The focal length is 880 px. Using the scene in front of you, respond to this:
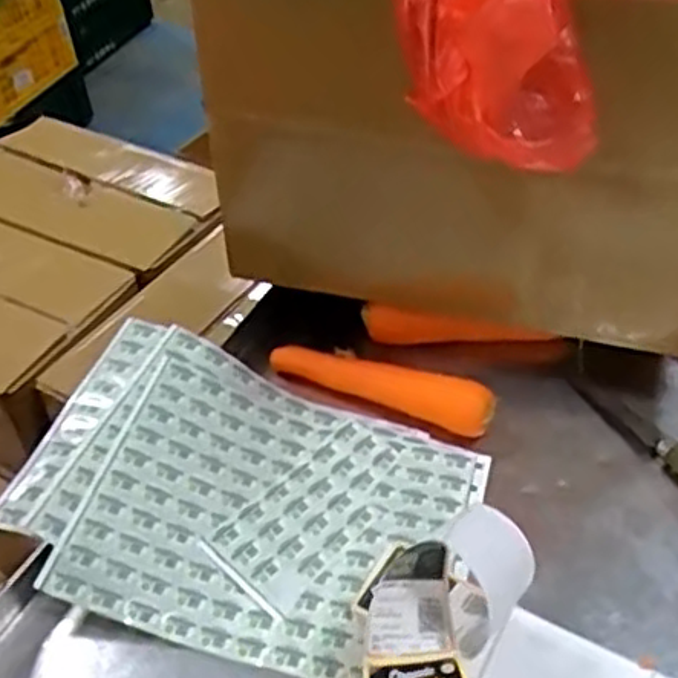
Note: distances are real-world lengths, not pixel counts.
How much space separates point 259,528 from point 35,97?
1494 millimetres

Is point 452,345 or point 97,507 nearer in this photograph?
point 97,507

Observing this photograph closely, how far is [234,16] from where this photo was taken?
0.630m

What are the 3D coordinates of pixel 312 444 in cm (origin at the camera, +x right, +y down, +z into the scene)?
(-2.1, 8.7, 73.0)

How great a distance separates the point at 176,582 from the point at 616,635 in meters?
0.313

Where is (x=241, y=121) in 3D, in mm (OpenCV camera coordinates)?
(-79, -176, 709)

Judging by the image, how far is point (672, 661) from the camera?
595 millimetres

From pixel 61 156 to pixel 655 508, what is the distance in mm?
976

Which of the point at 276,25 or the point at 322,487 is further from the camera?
the point at 322,487

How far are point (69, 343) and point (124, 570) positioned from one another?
475 mm

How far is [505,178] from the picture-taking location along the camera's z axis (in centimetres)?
87.6

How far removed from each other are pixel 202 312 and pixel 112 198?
0.261 meters

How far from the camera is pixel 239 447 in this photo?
0.712m

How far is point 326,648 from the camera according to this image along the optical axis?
0.613m

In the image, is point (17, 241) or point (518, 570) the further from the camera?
point (17, 241)

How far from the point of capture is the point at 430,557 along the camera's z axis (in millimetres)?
585

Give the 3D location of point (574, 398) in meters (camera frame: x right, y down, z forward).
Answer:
(0.201, 0.051, 0.740)

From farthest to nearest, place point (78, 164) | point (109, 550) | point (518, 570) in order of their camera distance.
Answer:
point (78, 164) → point (109, 550) → point (518, 570)

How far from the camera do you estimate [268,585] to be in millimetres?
645

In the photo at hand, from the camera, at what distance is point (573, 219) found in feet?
2.908

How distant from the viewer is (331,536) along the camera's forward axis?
0.671 meters

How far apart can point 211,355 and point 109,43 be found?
1682mm

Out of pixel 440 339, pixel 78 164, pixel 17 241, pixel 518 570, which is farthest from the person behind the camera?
pixel 78 164
